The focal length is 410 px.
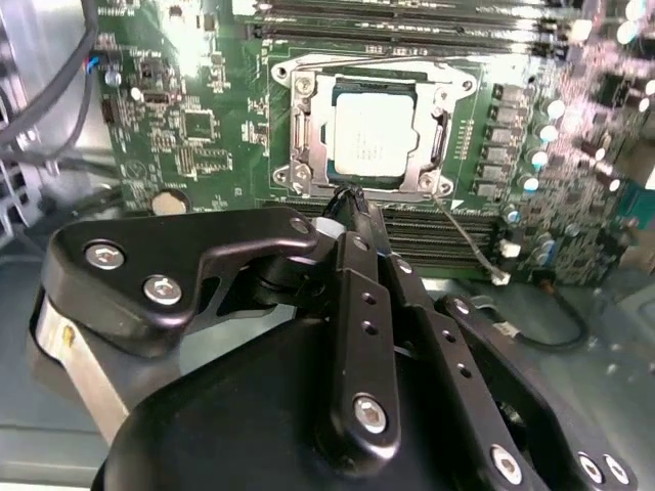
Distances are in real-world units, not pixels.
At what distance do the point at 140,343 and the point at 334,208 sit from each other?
0.349 ft

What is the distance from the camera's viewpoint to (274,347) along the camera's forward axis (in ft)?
0.26

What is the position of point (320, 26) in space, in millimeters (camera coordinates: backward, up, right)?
(-192, 103, -3)

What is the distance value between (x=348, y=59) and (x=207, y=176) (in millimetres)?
102

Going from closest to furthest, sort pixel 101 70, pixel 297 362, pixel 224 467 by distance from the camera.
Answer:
pixel 224 467, pixel 297 362, pixel 101 70

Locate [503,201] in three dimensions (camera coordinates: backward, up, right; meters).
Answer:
(-0.237, 0.024, 0.104)

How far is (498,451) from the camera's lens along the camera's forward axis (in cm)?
6.8

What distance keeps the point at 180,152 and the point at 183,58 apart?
5.0 centimetres

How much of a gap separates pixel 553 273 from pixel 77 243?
0.884ft

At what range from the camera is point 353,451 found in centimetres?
6.0

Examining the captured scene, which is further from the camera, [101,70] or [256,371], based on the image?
[101,70]

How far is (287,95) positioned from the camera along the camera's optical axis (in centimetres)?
21.1

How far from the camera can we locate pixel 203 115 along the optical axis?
21.8cm

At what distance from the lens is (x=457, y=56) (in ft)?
0.65

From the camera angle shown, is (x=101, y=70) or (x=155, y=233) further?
(x=101, y=70)

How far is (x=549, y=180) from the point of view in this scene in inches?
9.04

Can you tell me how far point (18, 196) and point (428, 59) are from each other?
0.819ft

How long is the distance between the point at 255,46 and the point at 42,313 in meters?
0.17

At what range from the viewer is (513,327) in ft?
0.75

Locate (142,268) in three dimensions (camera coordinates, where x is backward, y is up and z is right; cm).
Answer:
(-7.5, -0.5, -3.4)

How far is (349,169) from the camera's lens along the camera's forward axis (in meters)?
0.22

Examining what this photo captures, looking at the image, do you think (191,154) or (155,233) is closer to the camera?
(155,233)

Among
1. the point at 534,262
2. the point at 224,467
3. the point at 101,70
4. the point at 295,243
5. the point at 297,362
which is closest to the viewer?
the point at 224,467
